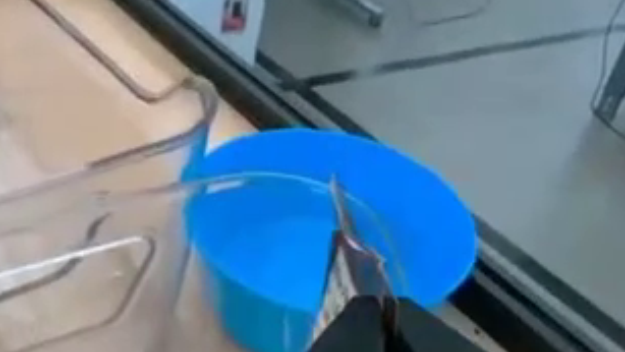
Question: The surface at (x=536, y=188) or the surface at (x=161, y=316), farther from camera?
Answer: The surface at (x=536, y=188).

Question: What distance is there between the surface at (x=554, y=267) and the surface at (x=579, y=37) in meters?
Answer: 1.8 m.

Question: Depth to the surface at (x=579, y=37), please. Measure in meters.
Answer: 3.2 m.

Question: What depth would a depth sensor at the camera report for the surface at (x=560, y=259) in meters?
Answer: 1.7 m.

Question: Okay, how far behind the surface at (x=569, y=322) does the surface at (x=229, y=29) sit in meters?
Answer: 1.7 m.

Question: Estimate the camera's range to the surface at (x=554, y=267). Measure in meters.
Answer: 1.7 m.

Question: What is the distance between the surface at (x=161, y=316) and the surface at (x=229, y=29), measured point to point in meters?
Answer: 1.8 m.

Question: Roughly how far is the surface at (x=536, y=188) from the surface at (x=560, y=259) in the actual scene in meters?
Answer: 0.3 m.

